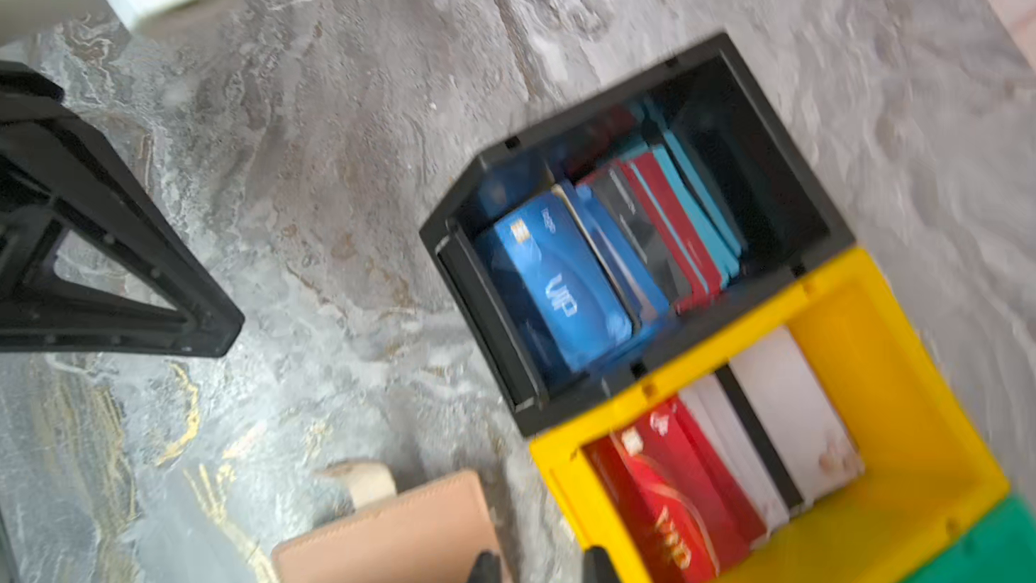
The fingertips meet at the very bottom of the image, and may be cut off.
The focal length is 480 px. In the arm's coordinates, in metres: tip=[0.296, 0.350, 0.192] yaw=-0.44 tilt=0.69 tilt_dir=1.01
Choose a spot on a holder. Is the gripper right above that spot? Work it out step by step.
Holder: pixel (386, 550)
Where the gripper would land: (518, 476)
Error right in the image ≈ -0.067 m
Error up in the image ≈ -0.031 m
Image right, in the arm's axes = (cos(yaw), sin(yaw)) = (cos(-0.44), sin(-0.44)) = (0.905, -0.426)
Image up, in the arm's axes = (-sin(yaw), cos(yaw)) = (0.426, 0.905)
Move = error right × image right + error up × image up = -0.067 × (0.905, -0.426) + (-0.031) × (0.426, 0.905) = (-0.074, 0.000) m
New position = tip + move = (0.296, 0.350) + (-0.074, 0.000) = (0.222, 0.350) m
Distance to move = √((-0.074)² + 0.000²) = 0.074 m
Lined up (within 0.02 m)? 0.074 ≥ 0.02, so no
